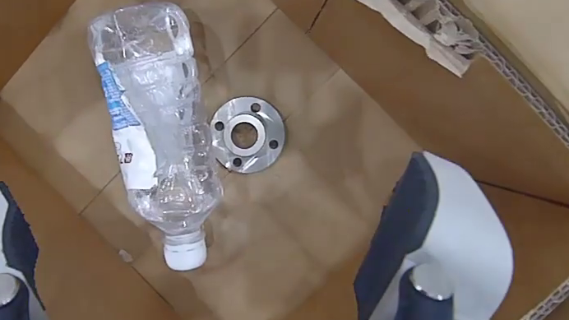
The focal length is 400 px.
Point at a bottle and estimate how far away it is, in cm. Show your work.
Location: (141, 46)
Edges: (133, 5), (186, 270)
Size in pixels = √((186 − 133)² + (270 − 5)²) = 270 px
Actual size ≈ 18.1 cm
Distance from the camera = focal length × actual size ÷ size in pixels = 400 × 18.1 ÷ 270 = 26.8 cm
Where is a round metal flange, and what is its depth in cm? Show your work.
Location: (247, 131)
Edges: (247, 96), (247, 173)
Size in pixels = 173 − 96 = 77 px
Actual size ≈ 5.6 cm
Distance from the camera = focal length × actual size ÷ size in pixels = 400 × 5.6 ÷ 77 = 29.1 cm
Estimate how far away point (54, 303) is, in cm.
22.5
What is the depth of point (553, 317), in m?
0.142
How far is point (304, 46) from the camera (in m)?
0.288
